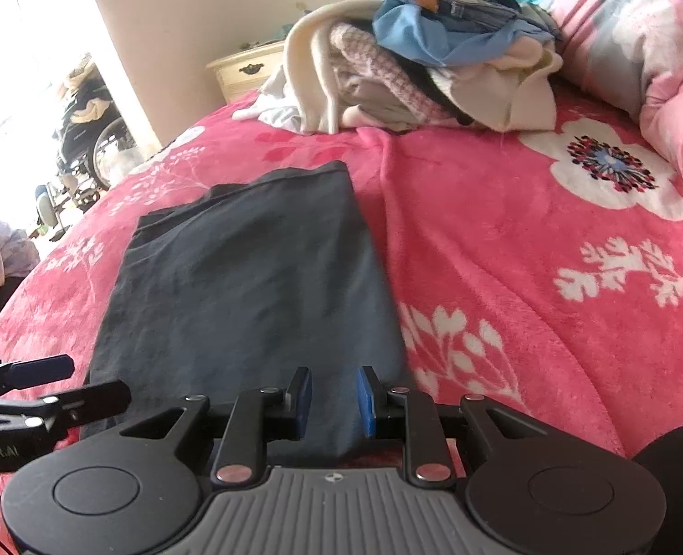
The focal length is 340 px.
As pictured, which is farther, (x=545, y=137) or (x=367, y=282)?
(x=545, y=137)

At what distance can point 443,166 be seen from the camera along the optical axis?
0.329m

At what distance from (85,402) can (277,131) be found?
0.503 metres

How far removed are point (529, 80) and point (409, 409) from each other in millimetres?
430

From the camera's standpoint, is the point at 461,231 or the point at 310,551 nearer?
the point at 310,551

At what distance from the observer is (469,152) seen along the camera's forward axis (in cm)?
33.8

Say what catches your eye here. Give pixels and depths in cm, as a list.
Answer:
- wheelchair (95, 132): 138.3 cm
- pink flowered blanket (496, 254): 23.0 cm
- dark grey folded garment (245, 278): 24.3 cm

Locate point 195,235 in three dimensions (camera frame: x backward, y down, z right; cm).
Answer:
(-27.6, -3.8, -12.7)

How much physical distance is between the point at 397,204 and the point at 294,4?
1.667 metres

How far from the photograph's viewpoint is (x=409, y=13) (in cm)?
31.8

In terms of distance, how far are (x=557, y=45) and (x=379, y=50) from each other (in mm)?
324

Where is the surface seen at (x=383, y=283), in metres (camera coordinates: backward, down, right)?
(-0.215, 0.004, 0.027)

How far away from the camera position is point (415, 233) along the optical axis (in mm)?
262

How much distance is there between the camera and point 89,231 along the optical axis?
44.6cm

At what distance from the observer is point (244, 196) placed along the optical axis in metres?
0.291

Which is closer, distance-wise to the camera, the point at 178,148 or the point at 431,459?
the point at 431,459

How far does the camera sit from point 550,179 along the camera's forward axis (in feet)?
0.926

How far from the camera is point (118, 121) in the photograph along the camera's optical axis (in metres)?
1.415
